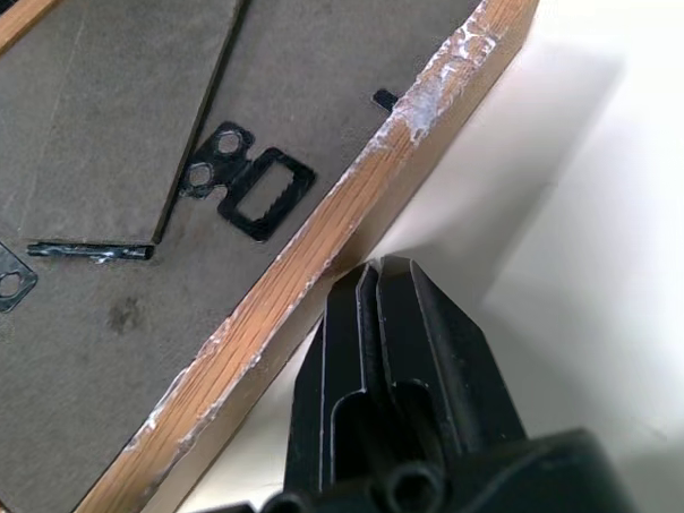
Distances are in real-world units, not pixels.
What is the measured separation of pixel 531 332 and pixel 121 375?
0.088m

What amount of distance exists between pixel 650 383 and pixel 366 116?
8.3cm

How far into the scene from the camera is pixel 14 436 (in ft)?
0.296

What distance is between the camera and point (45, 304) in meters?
0.101

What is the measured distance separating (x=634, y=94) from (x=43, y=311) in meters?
0.156

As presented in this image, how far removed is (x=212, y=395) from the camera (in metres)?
0.083

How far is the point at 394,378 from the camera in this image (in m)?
0.063

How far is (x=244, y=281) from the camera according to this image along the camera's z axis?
0.095 m

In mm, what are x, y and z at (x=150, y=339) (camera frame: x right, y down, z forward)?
(-41, 18, 94)

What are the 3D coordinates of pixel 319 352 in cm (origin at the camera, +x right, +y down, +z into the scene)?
(-0.4, 1.6, 7.3)

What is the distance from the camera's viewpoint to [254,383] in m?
0.092

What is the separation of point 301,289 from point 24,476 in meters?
0.066

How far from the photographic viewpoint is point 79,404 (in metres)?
0.091

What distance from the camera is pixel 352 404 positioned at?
6.3 cm

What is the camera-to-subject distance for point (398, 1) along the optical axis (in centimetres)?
11.1

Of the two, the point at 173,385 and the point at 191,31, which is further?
the point at 191,31

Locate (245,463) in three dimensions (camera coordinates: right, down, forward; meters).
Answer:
(-0.022, 0.047, 0.101)

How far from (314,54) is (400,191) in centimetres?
4.4

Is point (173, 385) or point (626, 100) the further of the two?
point (626, 100)

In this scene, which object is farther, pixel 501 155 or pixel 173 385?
pixel 501 155

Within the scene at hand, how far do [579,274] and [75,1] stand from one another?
0.159 m
